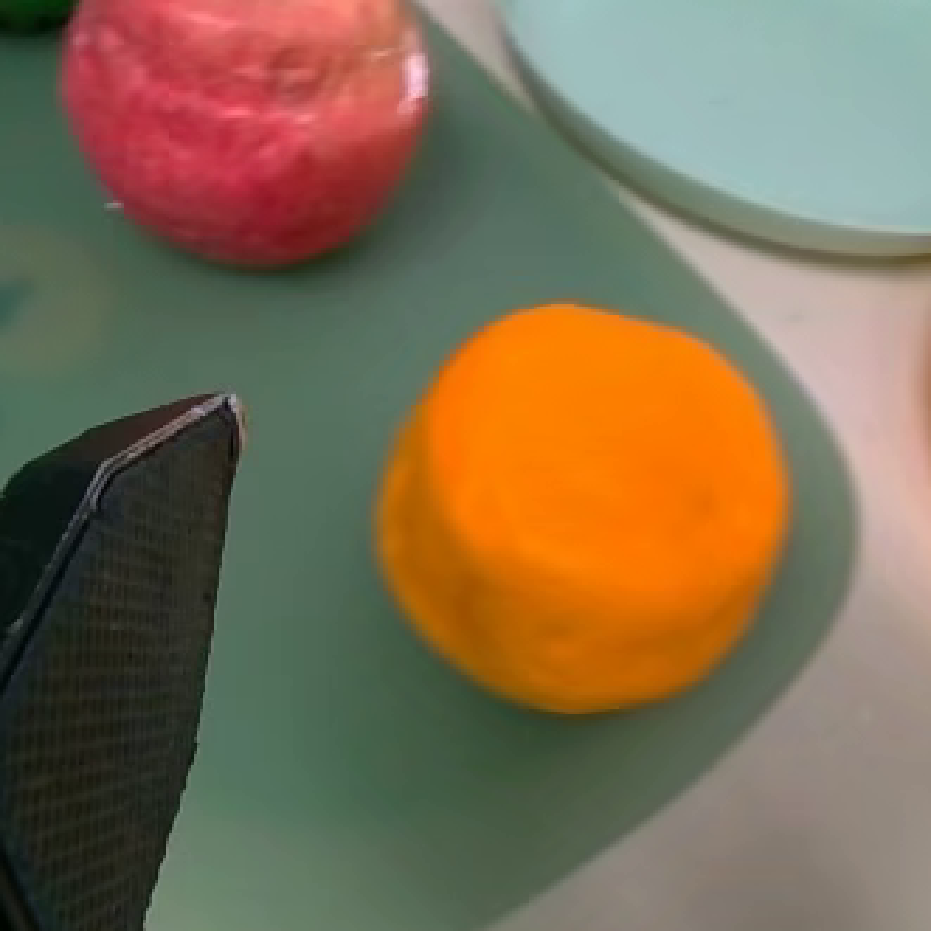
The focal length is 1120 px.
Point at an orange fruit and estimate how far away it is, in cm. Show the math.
Location: (580, 499)
Opposite edges: (494, 689), (674, 329)
Apparent size = sqrt((674 - 494)**2 + (689 - 329)**2) = 402 px
True size ~ 6.9 cm
Depth = focal length * true size / apparent size = 1120 * 6.9 / 402 = 19.2 cm
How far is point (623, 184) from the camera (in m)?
0.309
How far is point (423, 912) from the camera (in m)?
0.177
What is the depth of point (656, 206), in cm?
30.7
